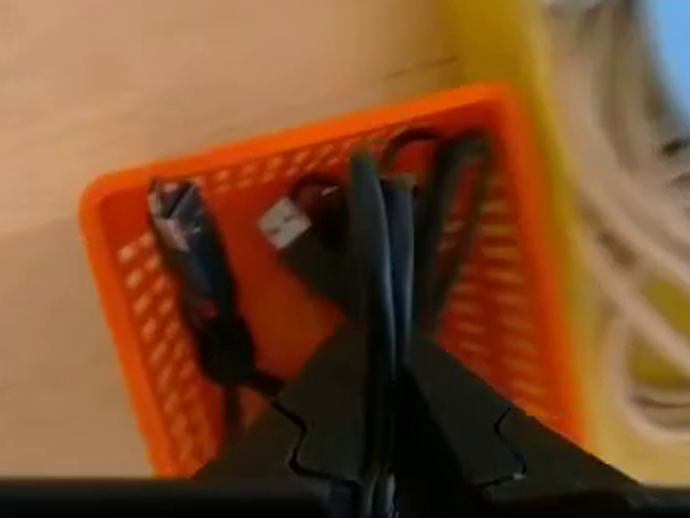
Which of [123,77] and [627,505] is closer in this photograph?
[627,505]

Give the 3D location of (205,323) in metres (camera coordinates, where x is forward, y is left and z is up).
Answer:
(0.186, 0.041, -0.018)

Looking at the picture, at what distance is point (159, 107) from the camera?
0.204 meters

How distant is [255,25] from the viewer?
20.8cm

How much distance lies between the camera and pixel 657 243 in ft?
0.561

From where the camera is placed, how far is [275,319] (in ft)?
0.677

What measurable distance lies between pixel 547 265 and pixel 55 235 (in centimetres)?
14.9

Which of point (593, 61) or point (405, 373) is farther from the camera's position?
point (593, 61)

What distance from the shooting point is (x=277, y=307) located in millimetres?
206

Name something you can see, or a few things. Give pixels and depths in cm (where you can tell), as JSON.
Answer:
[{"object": "orange basket", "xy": [511, 303], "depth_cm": 18.9}, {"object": "black USB cable", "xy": [319, 259]}]

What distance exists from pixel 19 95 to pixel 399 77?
0.124 metres

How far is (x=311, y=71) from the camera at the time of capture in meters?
0.215

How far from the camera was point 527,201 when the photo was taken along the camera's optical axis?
0.173 m

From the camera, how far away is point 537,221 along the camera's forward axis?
0.175 metres

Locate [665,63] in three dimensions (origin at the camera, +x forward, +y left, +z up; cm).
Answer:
(15.9, -7.7, 4.8)

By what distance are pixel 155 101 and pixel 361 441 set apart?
0.542 ft

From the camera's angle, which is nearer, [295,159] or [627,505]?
[627,505]

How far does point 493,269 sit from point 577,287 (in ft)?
0.079
